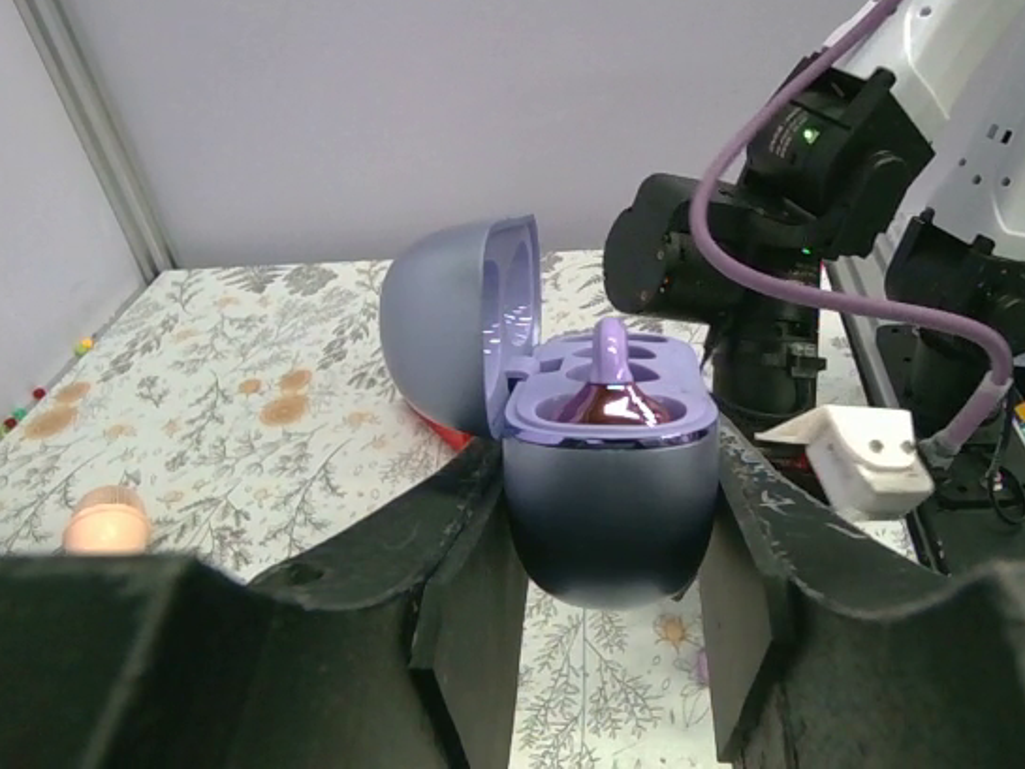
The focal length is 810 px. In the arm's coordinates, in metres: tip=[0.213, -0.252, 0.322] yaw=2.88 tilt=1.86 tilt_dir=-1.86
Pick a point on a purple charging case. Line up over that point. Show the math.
Purple charging case: pixel (612, 486)
Where the gripper would land: below the image
Gap right in the image ≈ 0.005 m
Gap up in the image ≈ -0.048 m, after correcting for the viewing angle (in raw pixels, the point is above the landing spot)
Image right, in the arm's axes = (cos(yaw), sin(yaw)) = (cos(2.88), sin(2.88)) = (-0.966, 0.259)
Image up, in the arm's axes = (-sin(yaw), cos(yaw)) = (-0.259, -0.966)
Move = gap right × image right + gap up × image up = 0.005 × (-0.966, 0.259) + (-0.048) × (-0.259, -0.966) = (0.008, 0.048) m
New position = tip + move = (0.213, -0.252) + (0.008, 0.048) = (0.221, -0.204) m
Distance to move = √(0.008² + 0.048²) = 0.049 m
Lined up before the move (within 0.02 m)? 0.049 ≥ 0.02, so no
